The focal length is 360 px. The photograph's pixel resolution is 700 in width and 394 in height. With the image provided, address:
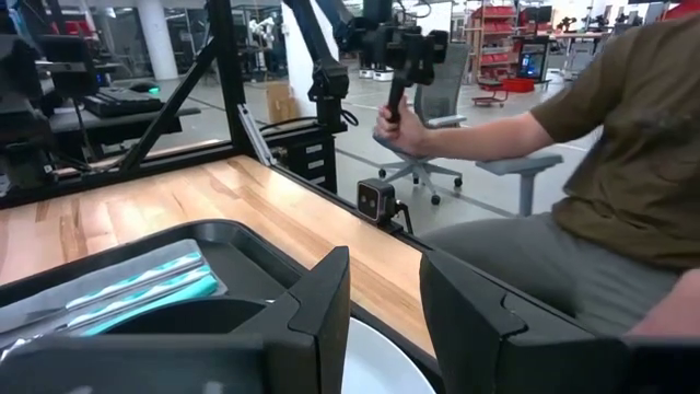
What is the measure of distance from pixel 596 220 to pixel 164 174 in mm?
803

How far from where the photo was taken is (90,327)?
0.987 ft

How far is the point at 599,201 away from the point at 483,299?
0.598 m

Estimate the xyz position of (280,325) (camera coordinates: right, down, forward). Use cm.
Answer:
(-1.2, 2.1, 6.1)

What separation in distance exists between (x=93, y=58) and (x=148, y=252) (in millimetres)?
247

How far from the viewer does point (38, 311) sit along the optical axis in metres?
0.339

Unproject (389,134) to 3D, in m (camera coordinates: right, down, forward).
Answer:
(0.063, -0.115, 0.611)

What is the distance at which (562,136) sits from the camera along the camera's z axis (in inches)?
24.29

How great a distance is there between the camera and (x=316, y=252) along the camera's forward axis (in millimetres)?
436

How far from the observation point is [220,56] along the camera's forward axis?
749 millimetres

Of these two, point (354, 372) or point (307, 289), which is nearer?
point (307, 289)

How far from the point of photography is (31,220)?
0.571m

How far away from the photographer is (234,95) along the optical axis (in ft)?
2.610

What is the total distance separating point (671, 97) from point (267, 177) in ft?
2.088

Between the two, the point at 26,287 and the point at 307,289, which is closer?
the point at 307,289

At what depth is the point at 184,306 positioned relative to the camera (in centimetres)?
30.4

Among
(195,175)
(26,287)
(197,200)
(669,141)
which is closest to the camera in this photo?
(26,287)
